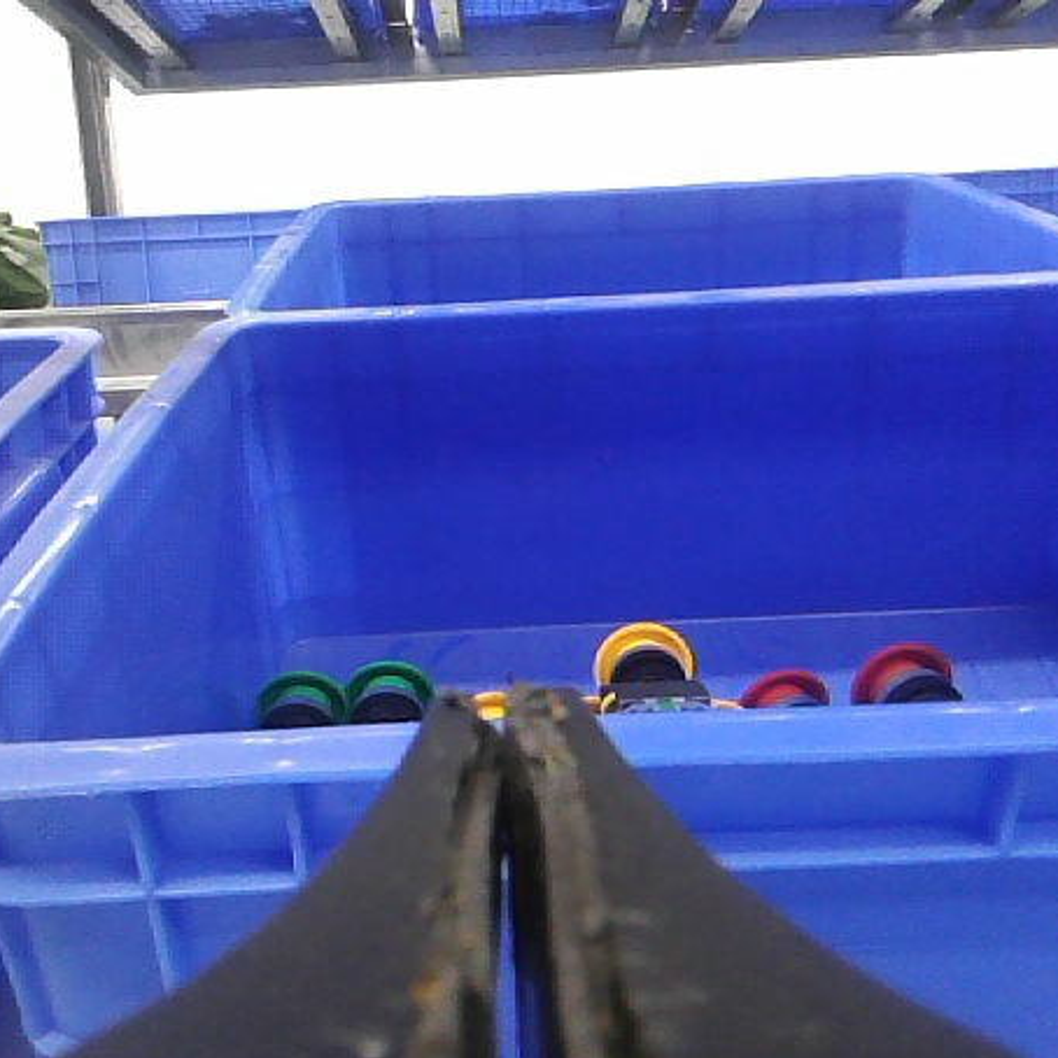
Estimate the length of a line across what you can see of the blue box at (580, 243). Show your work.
Real span: about 42.5 cm
Edges: (264, 259), (1055, 221)
Span in pixels = sqrt((1055 - 264)^2 + (259 - 221)^2) = 792 px
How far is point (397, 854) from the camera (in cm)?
8.1
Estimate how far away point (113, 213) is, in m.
2.036
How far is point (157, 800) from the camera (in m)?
0.210
